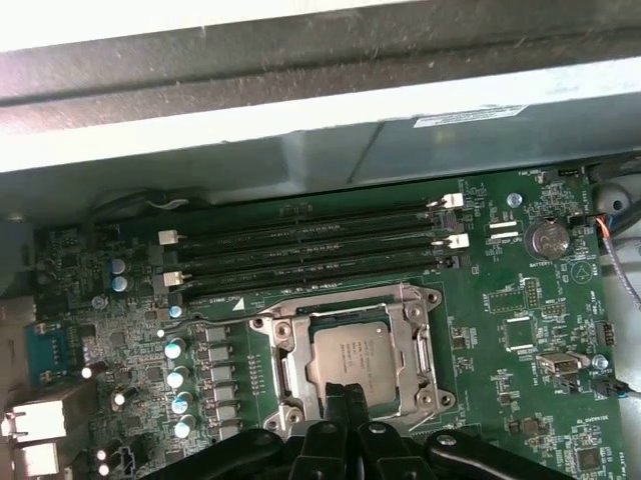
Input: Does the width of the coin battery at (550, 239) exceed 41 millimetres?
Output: nope
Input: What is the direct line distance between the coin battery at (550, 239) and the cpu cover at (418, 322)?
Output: about 84 millimetres
